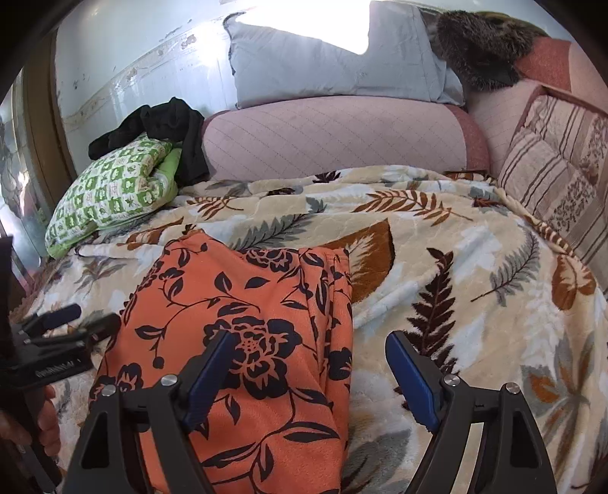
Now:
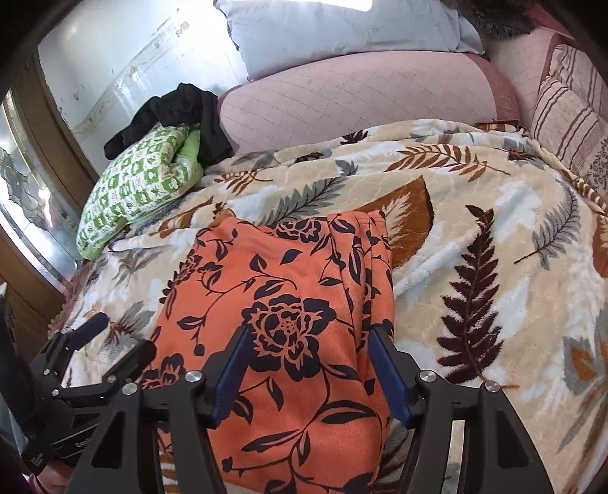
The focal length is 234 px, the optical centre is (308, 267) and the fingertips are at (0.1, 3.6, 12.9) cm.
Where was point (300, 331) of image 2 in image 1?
[265, 352]
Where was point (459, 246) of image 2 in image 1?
[417, 285]
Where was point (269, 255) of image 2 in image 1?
[236, 276]
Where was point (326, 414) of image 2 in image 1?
[289, 432]
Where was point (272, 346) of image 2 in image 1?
[232, 363]
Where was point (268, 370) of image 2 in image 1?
[228, 387]
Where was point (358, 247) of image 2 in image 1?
[325, 280]
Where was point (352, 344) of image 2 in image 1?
[316, 369]
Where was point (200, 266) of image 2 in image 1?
[162, 272]
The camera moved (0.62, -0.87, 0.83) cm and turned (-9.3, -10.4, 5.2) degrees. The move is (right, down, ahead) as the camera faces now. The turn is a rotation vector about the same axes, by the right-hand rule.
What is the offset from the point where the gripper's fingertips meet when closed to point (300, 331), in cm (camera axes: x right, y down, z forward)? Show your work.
Same point in image 1: (265, 352)
Lens distortion: too large to triangulate
Depth by eye ≈ 15.6 cm
Right of the camera = (x − centre x) × depth ÷ focal length = (300 − 308) × 15.6 ÷ 234 = -0.5 cm
Down from the camera = (y − centre y) × depth ÷ focal length = (331 − 267) × 15.6 ÷ 234 = 4.3 cm
Offset = (right, down, depth) − fingertips = (-0.5, 4.3, 15.6) − (0.1, 3.6, 12.9) = (-0.6, 0.7, 2.7) cm
Would the fingertips close on that exact spot? no
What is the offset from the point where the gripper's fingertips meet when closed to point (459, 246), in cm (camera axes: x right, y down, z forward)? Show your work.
Same point in image 1: (417, 285)
Lens distortion: too large to triangulate
Depth by eye ≈ 20.4 cm
Right of the camera ≈ 15.6 cm
Down from the camera ≈ -2.2 cm
Offset = (right, down, depth) − fingertips = (15.6, -2.2, 20.4) − (0.1, 3.6, 12.9) = (15.5, -5.8, 7.5) cm
Would the fingertips close on that exact spot? no
